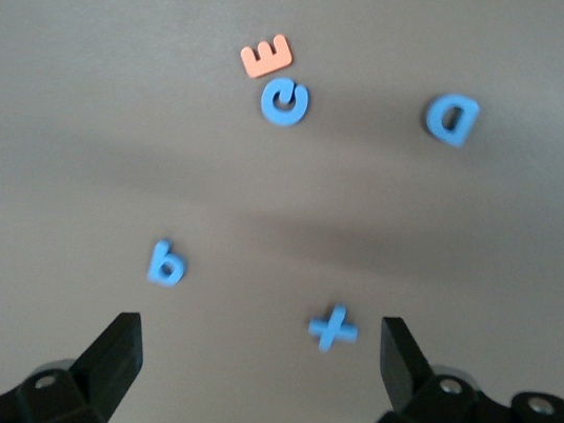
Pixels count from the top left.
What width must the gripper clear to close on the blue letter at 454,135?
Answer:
1.3 inches
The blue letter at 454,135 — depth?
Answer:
11.1 inches
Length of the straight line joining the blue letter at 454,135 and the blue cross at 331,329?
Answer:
6.9 inches
